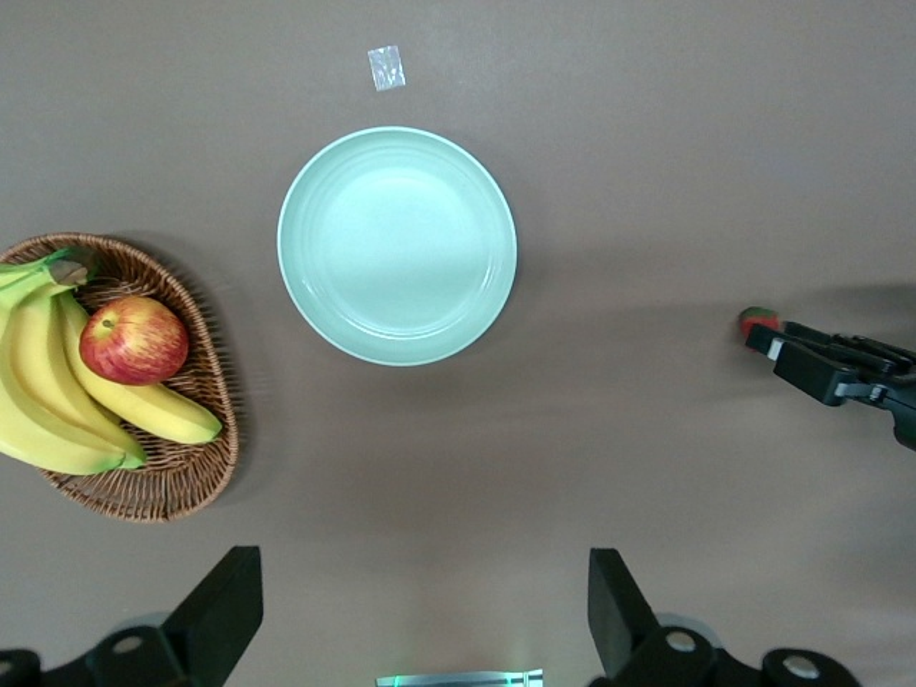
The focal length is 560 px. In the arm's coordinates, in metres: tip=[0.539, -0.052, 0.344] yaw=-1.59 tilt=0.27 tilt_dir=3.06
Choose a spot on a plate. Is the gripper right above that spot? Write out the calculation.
Plate: pixel (395, 235)
Going straight down, the gripper lands at: (456, 283)
Gap right in the picture ≈ -0.051 m
Gap up in the picture ≈ 0.042 m
Picture right, in the arm's axes = (cos(yaw), sin(yaw)) = (cos(-1.59), sin(-1.59)) = (-0.019, -1.000)
Picture up, in the arm's axes = (-sin(yaw), cos(yaw)) = (1.000, -0.019)
Move = gap right × picture right + gap up × picture up = -0.051 × (-0.019, -1.000) + 0.042 × (1.000, -0.019) = (0.043, 0.050) m
New position = tip + move = (0.539, -0.052) + (0.043, 0.050) = (0.582, -0.002) m
Length of the move = √(0.043² + 0.050²) = 0.066 m
Lined up (within 0.02 m)? 0.066 ≥ 0.02, so no
